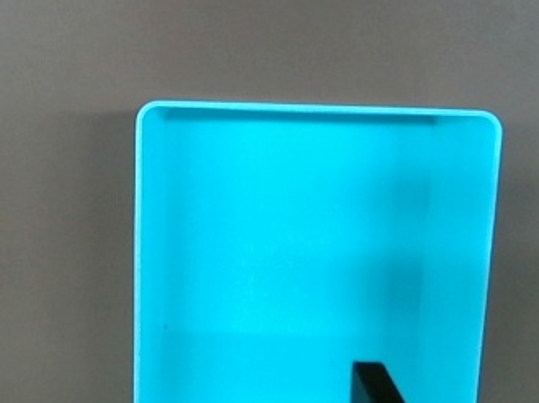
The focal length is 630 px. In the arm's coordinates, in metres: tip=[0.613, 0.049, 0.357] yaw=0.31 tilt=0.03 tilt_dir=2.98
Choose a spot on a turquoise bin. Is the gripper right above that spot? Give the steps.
Turquoise bin: pixel (316, 239)
Spot straight below the gripper: (205, 171)
Gap right in the image: about 0.091 m
Gap up in the image: about -0.057 m
Image right, in the arm's axes = (cos(yaw), sin(yaw)) = (cos(0.31), sin(0.31)) = (0.952, 0.305)
Image up, in the arm's axes = (-sin(yaw), cos(yaw)) = (-0.305, 0.952)
Move = gap right * image right + gap up * image up = 0.091 * (0.952, 0.305) + (-0.057) * (-0.305, 0.952) = (0.104, -0.027) m
Target = tip + move = (0.613, 0.049) + (0.104, -0.027) = (0.717, 0.022) m
Distance to move = sqrt(0.104^2 + (-0.027)^2) = 0.107 m
Lined up (within 0.02 m)? 0.107 >= 0.02, so no
